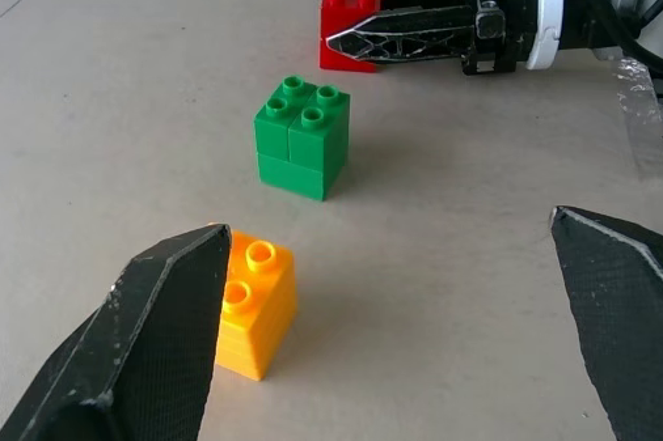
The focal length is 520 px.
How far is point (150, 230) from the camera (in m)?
0.215
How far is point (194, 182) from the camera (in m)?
0.233
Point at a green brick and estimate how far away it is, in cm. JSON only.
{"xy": [273, 122], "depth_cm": 20.5}
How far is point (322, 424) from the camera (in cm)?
16.5
